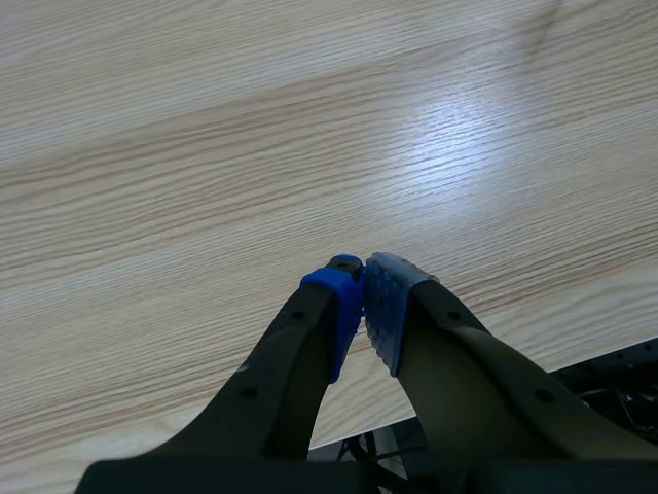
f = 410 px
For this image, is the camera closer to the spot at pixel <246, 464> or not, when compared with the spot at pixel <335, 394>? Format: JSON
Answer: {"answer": true}
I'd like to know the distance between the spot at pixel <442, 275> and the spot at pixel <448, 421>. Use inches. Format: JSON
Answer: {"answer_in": 5.2}
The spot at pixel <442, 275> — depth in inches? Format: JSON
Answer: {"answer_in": 8.3}
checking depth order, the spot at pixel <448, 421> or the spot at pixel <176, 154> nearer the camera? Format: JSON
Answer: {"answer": "spot at pixel <448, 421>"}
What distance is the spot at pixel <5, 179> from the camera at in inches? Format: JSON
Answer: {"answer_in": 9.4}
